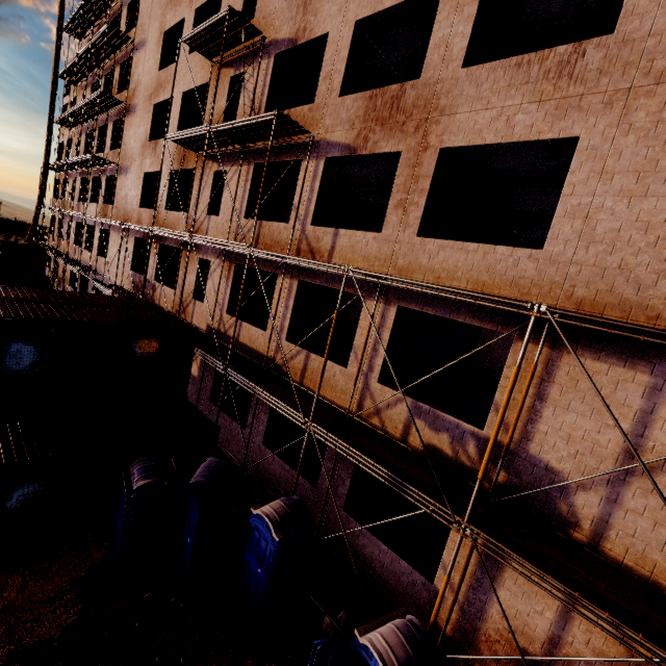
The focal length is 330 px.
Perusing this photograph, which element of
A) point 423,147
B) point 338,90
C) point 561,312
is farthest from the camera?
point 338,90

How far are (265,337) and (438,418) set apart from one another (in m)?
6.95

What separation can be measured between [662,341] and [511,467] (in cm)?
382

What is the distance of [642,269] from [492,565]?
6538 millimetres

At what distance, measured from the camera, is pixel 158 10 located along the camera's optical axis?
20.3 meters

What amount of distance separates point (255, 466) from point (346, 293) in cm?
1132

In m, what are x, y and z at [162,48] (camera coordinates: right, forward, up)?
(-10.15, 19.86, 16.97)

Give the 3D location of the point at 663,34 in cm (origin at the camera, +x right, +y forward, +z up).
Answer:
(567, 571, 511)

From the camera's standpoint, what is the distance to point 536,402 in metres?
6.72

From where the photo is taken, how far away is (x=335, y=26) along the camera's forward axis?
1070 centimetres

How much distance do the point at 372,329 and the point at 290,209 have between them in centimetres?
907

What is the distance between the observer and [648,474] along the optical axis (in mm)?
4336

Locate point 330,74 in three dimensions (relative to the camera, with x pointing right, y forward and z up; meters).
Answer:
(-0.08, 10.77, 8.36)

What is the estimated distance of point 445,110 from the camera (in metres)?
8.19

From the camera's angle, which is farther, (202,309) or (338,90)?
(202,309)

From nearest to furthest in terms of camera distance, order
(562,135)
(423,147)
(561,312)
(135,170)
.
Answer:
(561,312)
(562,135)
(423,147)
(135,170)

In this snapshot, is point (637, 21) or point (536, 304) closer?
point (536, 304)

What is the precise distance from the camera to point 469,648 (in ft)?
24.2

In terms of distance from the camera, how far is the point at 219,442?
13.8 metres

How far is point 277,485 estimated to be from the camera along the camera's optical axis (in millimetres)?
11695

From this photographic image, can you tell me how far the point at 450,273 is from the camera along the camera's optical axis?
7.97 metres

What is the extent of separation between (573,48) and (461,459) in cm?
874

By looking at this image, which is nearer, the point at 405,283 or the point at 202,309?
the point at 405,283
